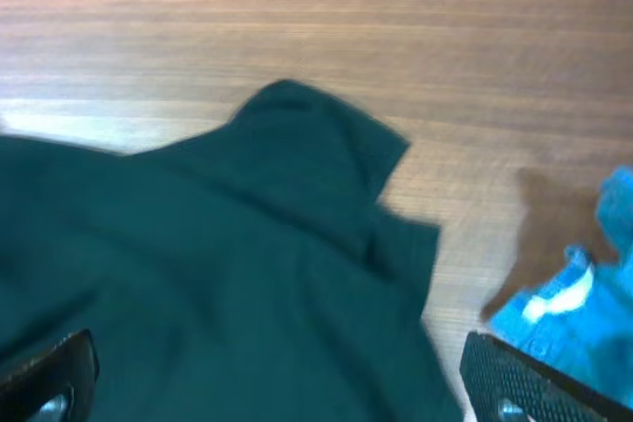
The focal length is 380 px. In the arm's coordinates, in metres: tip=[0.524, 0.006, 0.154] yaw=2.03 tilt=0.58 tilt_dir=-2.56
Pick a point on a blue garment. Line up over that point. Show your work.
Blue garment: at (585, 324)
Where the gripper would land: (307, 298)
Error right in the image ≈ 0.163 m
Error up in the image ≈ -0.011 m
Image right, in the arm's axes = (cos(yaw), sin(yaw)) = (cos(2.03), sin(2.03)) = (-0.443, 0.896)
Image up, in the arm's axes = (-sin(yaw), cos(yaw)) = (-0.896, -0.443)
Move = error right × image right + error up × image up = 0.163 × (-0.443, 0.896) + (-0.011) × (-0.896, -0.443) = (-0.062, 0.151) m
Goal = tip + move = (0.524, 0.006) + (-0.062, 0.151) = (0.462, 0.157) m
Distance to move = √((-0.062)² + 0.151²) = 0.163 m
Lined up already (within 0.02 m)? 0.163 ≥ 0.02, so no
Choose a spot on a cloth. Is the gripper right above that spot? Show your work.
Cloth: at (215, 247)
Where the gripper would land: (307, 298)
Error right in the image ≈ -0.063 m
Error up in the image ≈ 0.033 m
Image right, in the arm's axes = (cos(yaw), sin(yaw)) = (cos(2.03), sin(2.03)) = (-0.443, 0.896)
Image up, in the arm's axes = (-sin(yaw), cos(yaw)) = (-0.896, -0.443)
Move = error right × image right + error up × image up = -0.063 × (-0.443, 0.896) + 0.033 × (-0.896, -0.443) = (-0.002, -0.071) m
Goal = tip + move = (0.524, 0.006) + (-0.002, -0.071) = (0.522, -0.065) m
Distance to move = √((-0.002)² + (-0.071)²) = 0.071 m
Lined up (within 0.02 m)? 0.071 ≥ 0.02, so no
